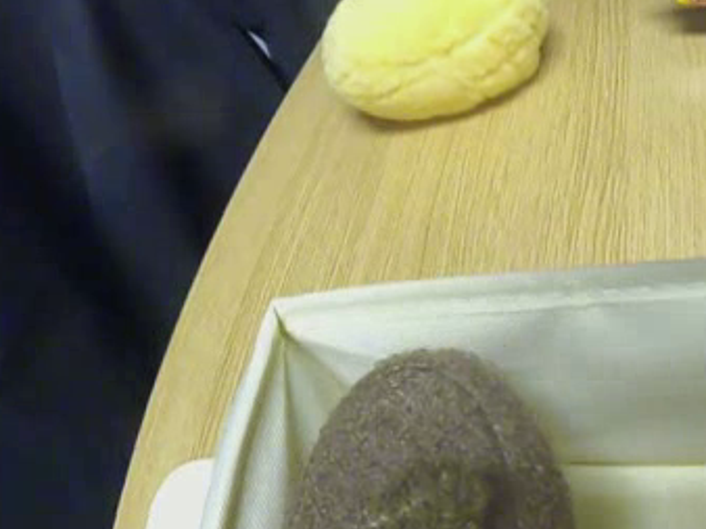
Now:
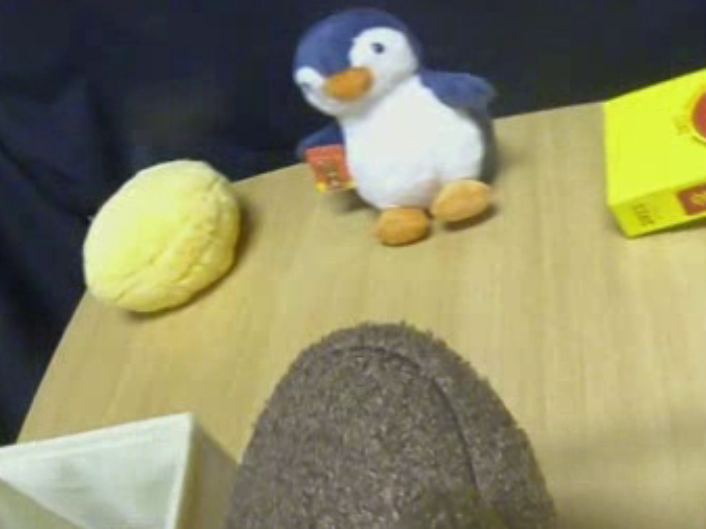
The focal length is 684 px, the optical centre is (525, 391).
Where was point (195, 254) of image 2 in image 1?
[510, 48]
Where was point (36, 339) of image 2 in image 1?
[178, 177]
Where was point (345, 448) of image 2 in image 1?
moved
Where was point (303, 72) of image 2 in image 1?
out of view
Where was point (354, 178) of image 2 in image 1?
out of view
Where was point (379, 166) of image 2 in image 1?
out of view
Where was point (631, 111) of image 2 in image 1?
out of view
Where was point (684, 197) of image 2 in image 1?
out of view
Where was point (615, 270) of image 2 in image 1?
out of view
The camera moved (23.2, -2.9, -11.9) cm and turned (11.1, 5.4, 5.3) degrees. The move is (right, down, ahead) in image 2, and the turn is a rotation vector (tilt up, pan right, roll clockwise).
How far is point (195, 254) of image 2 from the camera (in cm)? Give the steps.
Match in image 1: (510, 48)
Lens distortion: too large to triangulate
Estimated depth ≈ 56.3 cm
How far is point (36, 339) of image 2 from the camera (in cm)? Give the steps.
Match in image 1: (178, 177)
Lens distortion: too large to triangulate
Estimated depth ≈ 89.0 cm
